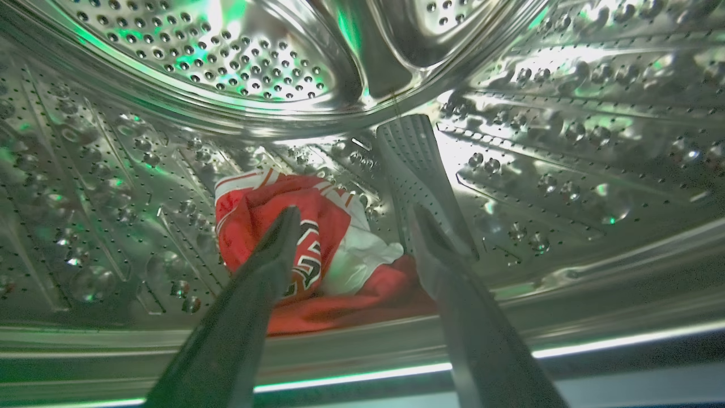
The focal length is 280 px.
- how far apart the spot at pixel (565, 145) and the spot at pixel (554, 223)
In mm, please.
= 62
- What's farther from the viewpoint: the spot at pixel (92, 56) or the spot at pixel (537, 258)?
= spot at pixel (92, 56)
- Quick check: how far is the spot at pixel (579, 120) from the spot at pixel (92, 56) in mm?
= 420
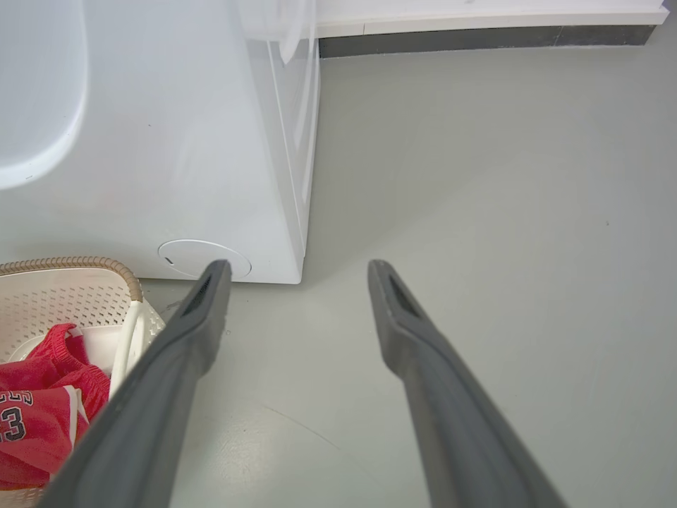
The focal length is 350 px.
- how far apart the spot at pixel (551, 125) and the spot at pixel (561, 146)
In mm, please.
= 51
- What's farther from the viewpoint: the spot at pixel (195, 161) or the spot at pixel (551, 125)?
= spot at pixel (551, 125)
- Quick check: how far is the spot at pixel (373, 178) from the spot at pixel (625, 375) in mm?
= 421
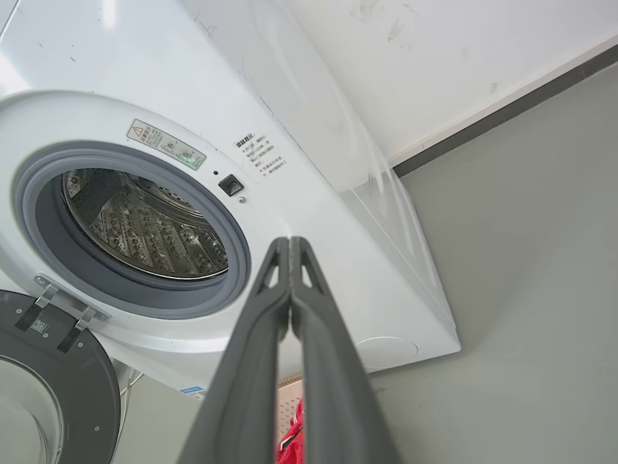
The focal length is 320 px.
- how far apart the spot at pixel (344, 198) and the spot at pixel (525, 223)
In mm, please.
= 495
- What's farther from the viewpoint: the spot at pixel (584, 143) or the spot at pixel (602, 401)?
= spot at pixel (584, 143)
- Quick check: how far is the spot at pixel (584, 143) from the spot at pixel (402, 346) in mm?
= 593
